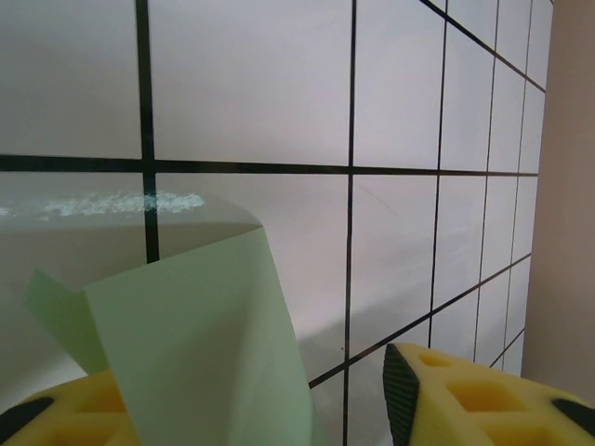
From the camera's point of view, is the surface at (546,399) more than 4.5 inches away?
(1) Yes
(2) No
Answer:
2
Tell me the distance from the viewpoint to the surface at (552,99).
(1) 18.0 inches
(2) 12.8 inches
Answer:
1
distance from camera to the surface at (327,228)?
(1) 4.7 inches
(2) 9.5 inches
(3) 6.7 inches
Answer:
3
Quick one: the surface at (474,89) or the surface at (42,240), which is farther out from the camera?
(1) the surface at (474,89)
(2) the surface at (42,240)
Answer:
1
Roughly how far is the surface at (42,240) from the surface at (546,399) in the actual scene?
(1) 9.7 inches
(2) 20.9 inches
(3) 45.0 inches
(4) 4.5 inches
Answer:
4
The surface at (552,99) from the surface at (327,228), distance?
(1) 17.8 inches
(2) 4.7 inches
(3) 9.2 inches
(4) 2.4 inches
Answer:
1
What depth does the camera see the surface at (23,226) at?
(1) 3.5 inches
(2) 2.1 inches
Answer:
1
Say the depth of the surface at (104,168).
(1) 3.9 inches
(2) 12.6 inches
(3) 7.0 inches
Answer:
1
